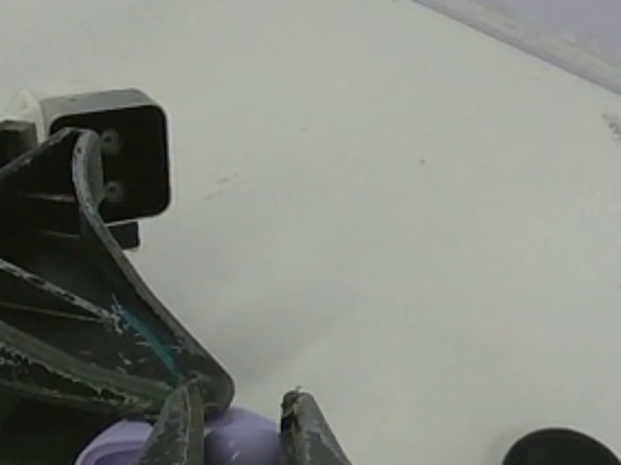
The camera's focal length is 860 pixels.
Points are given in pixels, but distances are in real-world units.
measured distance point [387, 209] to point [393, 262]: 41 millimeters
measured distance point [404, 428] to point [202, 273]: 129 millimeters
measured distance point [439, 62] to point [503, 323]: 233 millimeters
depth of point [387, 209]: 465 millimeters
